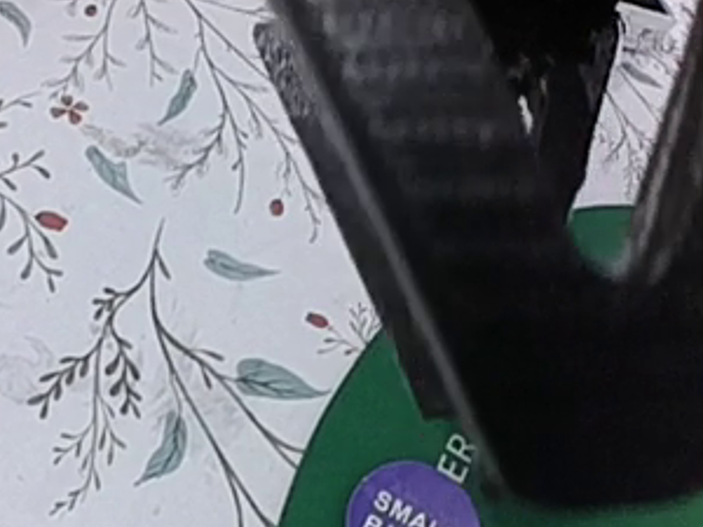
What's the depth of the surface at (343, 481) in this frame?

247 mm

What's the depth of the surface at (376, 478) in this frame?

247 mm

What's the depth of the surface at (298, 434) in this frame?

254 mm

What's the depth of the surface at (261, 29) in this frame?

345 mm

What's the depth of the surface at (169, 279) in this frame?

269 mm

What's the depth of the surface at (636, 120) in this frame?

427 mm

